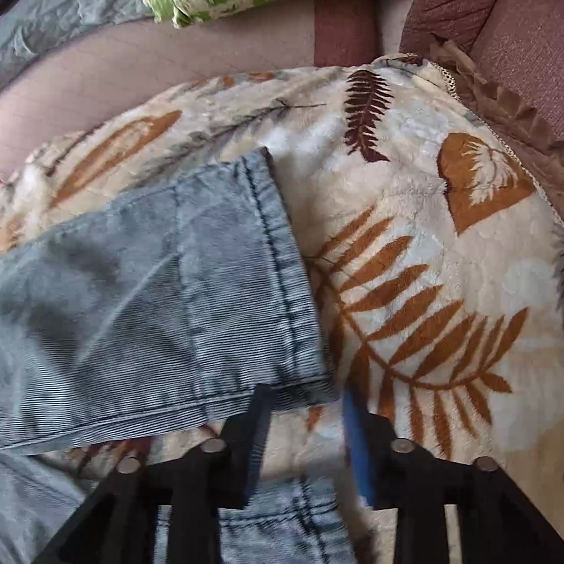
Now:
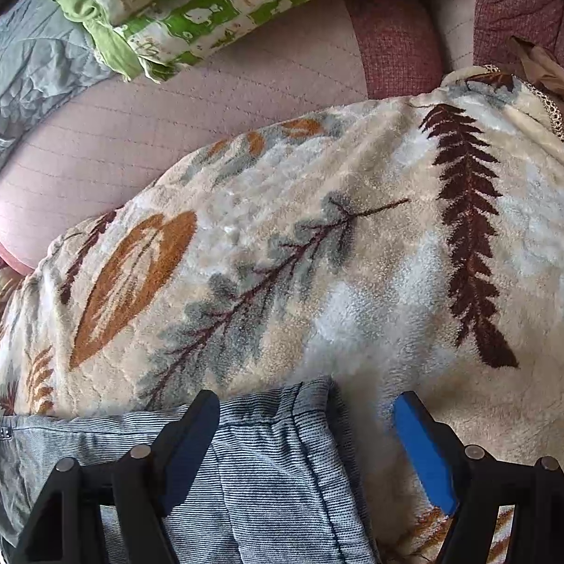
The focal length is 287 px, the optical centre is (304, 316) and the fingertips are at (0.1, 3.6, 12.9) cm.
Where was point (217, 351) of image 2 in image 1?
[189, 161]
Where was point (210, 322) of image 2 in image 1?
[186, 150]
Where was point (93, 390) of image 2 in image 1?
[70, 213]
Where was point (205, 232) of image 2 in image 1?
[187, 117]
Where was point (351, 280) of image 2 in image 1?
[284, 127]
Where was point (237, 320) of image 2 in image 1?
[206, 146]
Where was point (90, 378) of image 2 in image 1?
[67, 209]
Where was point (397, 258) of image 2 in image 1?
[312, 122]
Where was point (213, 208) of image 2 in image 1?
[194, 107]
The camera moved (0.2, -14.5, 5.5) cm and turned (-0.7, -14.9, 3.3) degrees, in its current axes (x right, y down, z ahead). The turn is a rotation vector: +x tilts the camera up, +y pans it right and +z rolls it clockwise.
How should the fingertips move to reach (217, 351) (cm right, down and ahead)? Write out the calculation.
Match in image 1: (189, 161)
Lens distortion: too large to triangulate
Depth ~ 15.6 cm
Right of the camera ~ -4.9 cm
Down from the camera ~ 2.0 cm
From the fingertips = (right, down, depth) - fingertips = (-4.9, 2.0, 15.6) - (0.1, 3.6, 12.9) = (-5.0, -1.6, 2.7) cm
If I closed now, would that point be between the fingertips? no
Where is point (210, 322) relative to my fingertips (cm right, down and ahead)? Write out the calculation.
Match in image 1: (186, 150)
Lens distortion: too large to triangulate
Depth ~ 16.5 cm
Right of the camera ~ -5.6 cm
Down from the camera ~ 0.3 cm
From the fingertips = (right, down, depth) - fingertips = (-5.6, 0.3, 16.5) - (0.1, 3.6, 12.9) = (-5.7, -3.3, 3.6) cm
If I closed now, would that point be between the fingertips? no
